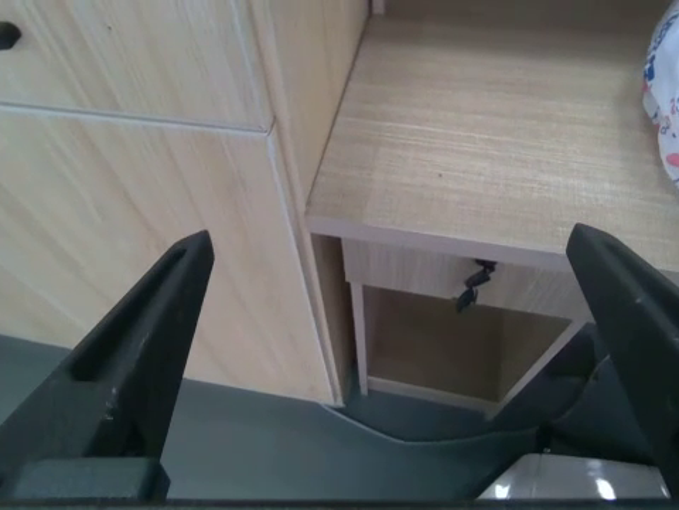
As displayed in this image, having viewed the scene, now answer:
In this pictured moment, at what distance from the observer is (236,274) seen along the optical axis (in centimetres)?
52.7

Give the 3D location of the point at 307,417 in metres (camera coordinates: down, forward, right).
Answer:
(0.366, 1.038, -0.074)

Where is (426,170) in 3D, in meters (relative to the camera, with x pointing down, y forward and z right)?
(-0.081, 0.450, 0.083)

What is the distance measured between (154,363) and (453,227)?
353mm

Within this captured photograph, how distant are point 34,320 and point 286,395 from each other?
1.681 ft

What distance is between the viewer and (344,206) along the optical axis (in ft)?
1.416

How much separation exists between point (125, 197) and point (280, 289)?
0.195 meters

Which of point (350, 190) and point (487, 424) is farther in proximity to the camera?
point (487, 424)

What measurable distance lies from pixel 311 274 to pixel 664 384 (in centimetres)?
43.6

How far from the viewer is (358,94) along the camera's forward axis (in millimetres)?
512

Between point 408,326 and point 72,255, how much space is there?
65.3 cm

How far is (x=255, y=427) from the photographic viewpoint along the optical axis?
1.034 m

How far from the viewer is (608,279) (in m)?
0.109

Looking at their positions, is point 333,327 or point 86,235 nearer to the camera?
point 86,235

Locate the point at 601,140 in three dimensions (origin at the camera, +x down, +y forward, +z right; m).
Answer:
(-0.114, 0.464, 0.263)

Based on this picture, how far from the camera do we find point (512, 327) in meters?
0.889

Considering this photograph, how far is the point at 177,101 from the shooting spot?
320 millimetres

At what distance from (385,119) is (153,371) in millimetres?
439

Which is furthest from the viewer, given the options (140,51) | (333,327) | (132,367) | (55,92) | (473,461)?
(473,461)

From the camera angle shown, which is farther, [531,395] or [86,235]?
[531,395]

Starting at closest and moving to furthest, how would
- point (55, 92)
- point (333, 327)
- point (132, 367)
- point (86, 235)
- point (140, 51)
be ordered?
point (132, 367) < point (140, 51) < point (55, 92) < point (86, 235) < point (333, 327)

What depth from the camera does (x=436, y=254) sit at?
1.483 feet

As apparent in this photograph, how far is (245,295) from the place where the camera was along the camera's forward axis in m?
0.575
